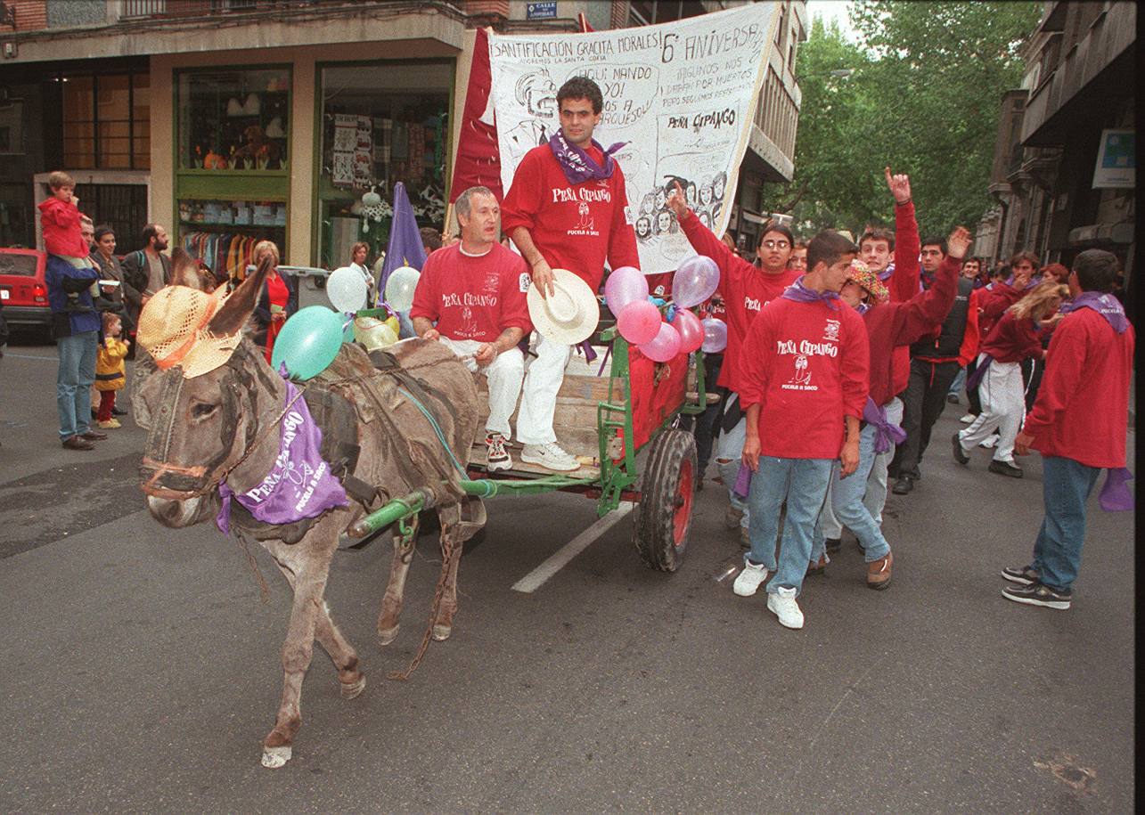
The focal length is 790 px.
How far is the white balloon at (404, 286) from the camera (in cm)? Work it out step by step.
Opposite edges: (407, 266), (394, 312)
Physical span ≈ 32.5 cm
Span in pixels = sqrt((407 - 394)^2 + (312 - 266)^2) = 48 px
Distance = focal length * physical span / span in pixels = 790 * 32.5 / 48 = 534.9 cm
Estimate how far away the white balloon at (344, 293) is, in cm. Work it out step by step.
Opposite edges: (347, 266), (347, 314)
Physical span ≈ 31.3 cm
Span in pixels = 314 - 266 = 48 px
Distance = focal length * physical span / span in pixels = 790 * 31.3 / 48 = 515.1 cm
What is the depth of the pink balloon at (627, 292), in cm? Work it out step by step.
Opposite edges: (605, 300), (645, 276)
Physical span ≈ 28.1 cm
Span in pixels = sqrt((645 - 605)^2 + (300 - 276)^2) = 47 px
Distance = focal length * physical span / span in pixels = 790 * 28.1 / 47 = 472.3 cm
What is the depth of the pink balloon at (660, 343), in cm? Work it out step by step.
Opposite edges: (676, 329), (649, 359)
Physical span ≈ 24.5 cm
Span in pixels = sqrt((676 - 649)^2 + (359 - 329)^2) = 40 px
Distance = focal length * physical span / span in pixels = 790 * 24.5 / 40 = 483.9 cm
